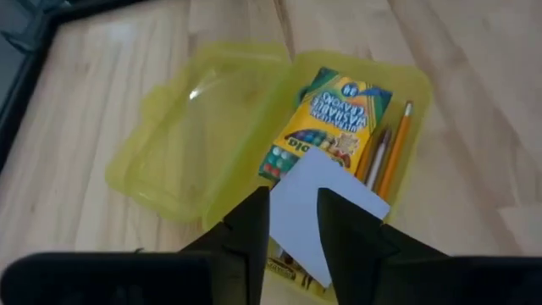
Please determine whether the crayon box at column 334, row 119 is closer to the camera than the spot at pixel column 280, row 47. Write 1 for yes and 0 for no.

1

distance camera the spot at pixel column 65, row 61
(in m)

0.430 meters.

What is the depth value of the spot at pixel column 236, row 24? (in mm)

392 millimeters.

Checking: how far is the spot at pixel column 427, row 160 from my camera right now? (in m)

0.253 meters.

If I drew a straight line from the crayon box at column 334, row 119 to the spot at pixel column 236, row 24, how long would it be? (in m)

0.236 meters.

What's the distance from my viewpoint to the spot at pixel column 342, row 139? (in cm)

24.0 centimeters.

